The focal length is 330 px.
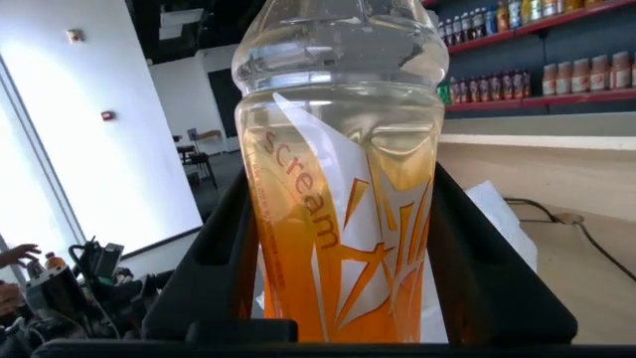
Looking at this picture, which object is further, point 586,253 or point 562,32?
point 562,32

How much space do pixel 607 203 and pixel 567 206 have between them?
6.2 centimetres

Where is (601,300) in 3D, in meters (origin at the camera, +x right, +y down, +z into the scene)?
(0.343, 0.147, 0.390)

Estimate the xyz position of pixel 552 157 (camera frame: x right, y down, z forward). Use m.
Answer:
(0.407, -0.037, 0.559)

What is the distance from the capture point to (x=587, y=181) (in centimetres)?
52.3

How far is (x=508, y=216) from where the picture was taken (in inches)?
15.58

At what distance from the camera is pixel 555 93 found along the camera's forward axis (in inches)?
68.01

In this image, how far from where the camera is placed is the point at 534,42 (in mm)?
1878

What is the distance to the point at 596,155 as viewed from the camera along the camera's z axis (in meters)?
0.498

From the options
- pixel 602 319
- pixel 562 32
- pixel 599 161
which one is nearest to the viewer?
pixel 602 319

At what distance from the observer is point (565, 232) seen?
52.9 cm

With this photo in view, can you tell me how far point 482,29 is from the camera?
1.948m

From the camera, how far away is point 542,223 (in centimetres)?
56.8

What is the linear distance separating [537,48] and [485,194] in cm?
198.1

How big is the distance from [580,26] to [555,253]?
182.5 centimetres

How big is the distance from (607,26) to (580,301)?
1.895 meters

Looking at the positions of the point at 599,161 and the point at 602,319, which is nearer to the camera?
the point at 602,319

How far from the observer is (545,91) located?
1755mm

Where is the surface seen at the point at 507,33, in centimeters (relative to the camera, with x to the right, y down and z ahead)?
(108.1, -83.0, 183.2)

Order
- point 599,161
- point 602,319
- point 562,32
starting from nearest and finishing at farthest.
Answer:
point 602,319
point 599,161
point 562,32

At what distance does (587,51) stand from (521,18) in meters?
0.380

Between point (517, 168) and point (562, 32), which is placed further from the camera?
point (562, 32)

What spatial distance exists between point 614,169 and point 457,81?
188.2 cm
